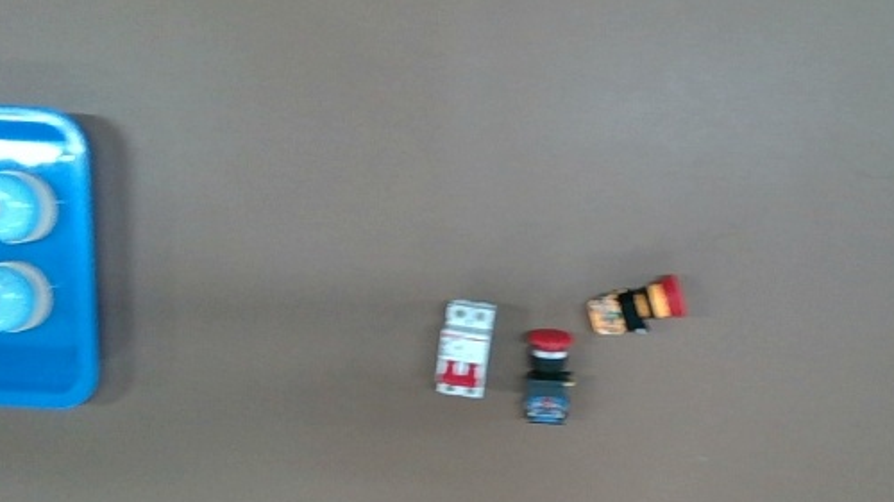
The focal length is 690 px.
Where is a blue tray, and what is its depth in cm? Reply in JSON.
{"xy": [40, 367], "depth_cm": 63.7}
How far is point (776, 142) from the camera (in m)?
0.584
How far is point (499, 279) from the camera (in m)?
0.610
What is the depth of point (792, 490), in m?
0.626
